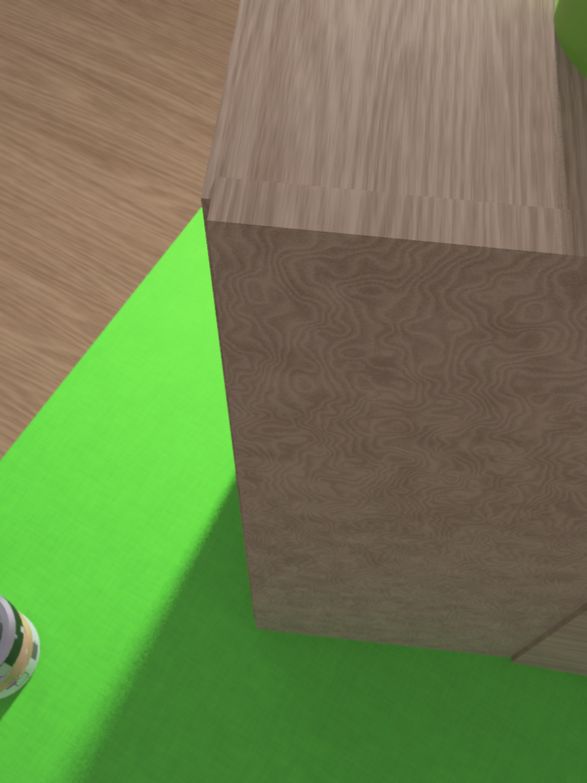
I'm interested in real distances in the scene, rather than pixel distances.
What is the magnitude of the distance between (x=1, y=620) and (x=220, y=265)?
54.4 cm

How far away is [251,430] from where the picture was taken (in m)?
0.408

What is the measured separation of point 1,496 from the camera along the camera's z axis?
0.890 metres

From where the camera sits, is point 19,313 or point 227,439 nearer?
point 227,439

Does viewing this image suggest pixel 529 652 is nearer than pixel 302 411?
No

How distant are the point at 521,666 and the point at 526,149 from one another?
655 mm

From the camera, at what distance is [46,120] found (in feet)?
6.610

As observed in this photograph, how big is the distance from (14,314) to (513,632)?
4.417ft

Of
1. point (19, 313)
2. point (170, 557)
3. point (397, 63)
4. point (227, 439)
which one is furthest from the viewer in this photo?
point (19, 313)

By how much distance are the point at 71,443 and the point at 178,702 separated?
11.72 inches

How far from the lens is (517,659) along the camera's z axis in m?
0.801

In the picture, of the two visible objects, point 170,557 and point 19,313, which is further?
point 19,313

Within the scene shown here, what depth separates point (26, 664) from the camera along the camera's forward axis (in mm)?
783

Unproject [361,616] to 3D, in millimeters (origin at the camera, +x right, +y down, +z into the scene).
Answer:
(59, 196, 735)

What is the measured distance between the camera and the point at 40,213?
1.888 m

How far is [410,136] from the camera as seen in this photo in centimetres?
28.5

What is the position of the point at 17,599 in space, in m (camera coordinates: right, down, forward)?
(-0.275, 0.208, 0.841)

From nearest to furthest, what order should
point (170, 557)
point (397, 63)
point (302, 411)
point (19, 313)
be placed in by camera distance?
point (397, 63)
point (302, 411)
point (170, 557)
point (19, 313)

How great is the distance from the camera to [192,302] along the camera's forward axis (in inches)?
39.52

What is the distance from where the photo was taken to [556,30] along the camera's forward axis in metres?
0.309

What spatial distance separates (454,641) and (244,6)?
0.627m

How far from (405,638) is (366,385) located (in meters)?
0.504

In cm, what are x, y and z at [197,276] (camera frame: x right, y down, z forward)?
(-11.6, -13.9, 102.1)
